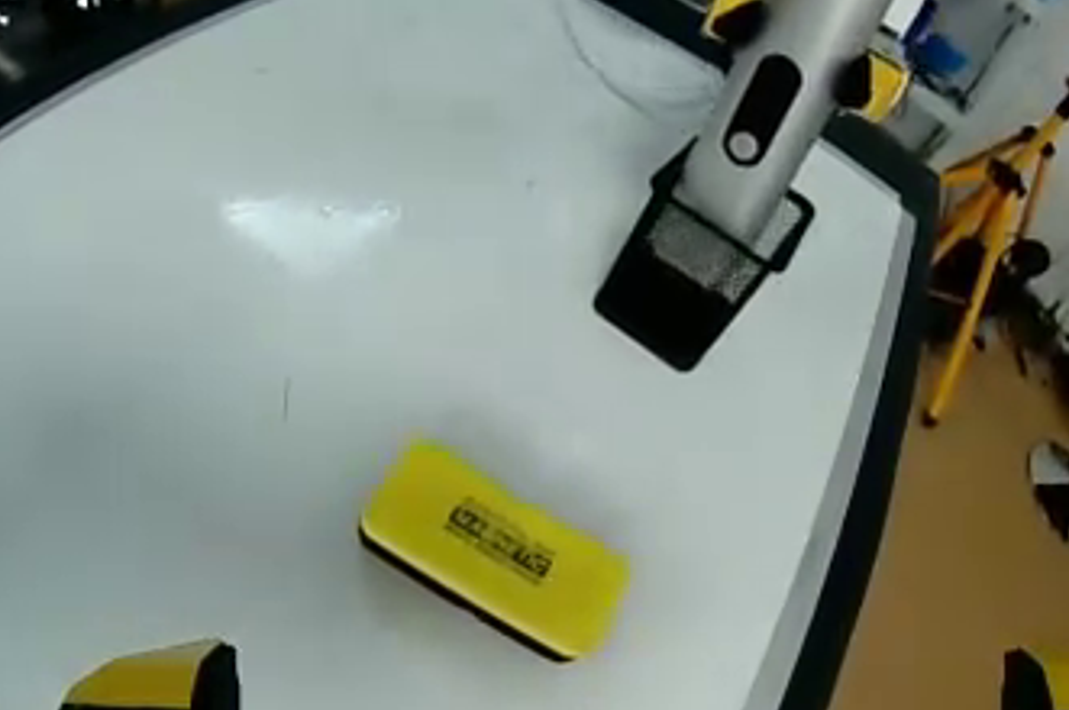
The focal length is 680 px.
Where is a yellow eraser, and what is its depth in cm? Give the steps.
Position in the image: (544, 582)
Endpoints: (383, 485), (612, 624)
Apparent size = sqrt((612 - 383)**2 + (624 - 485)**2) = 268 px
True size ~ 10.9 cm
Distance = focal length * true size / apparent size = 680 * 10.9 / 268 = 27.7 cm
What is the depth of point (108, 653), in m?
0.196
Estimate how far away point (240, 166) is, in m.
0.359
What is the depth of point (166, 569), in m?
0.227
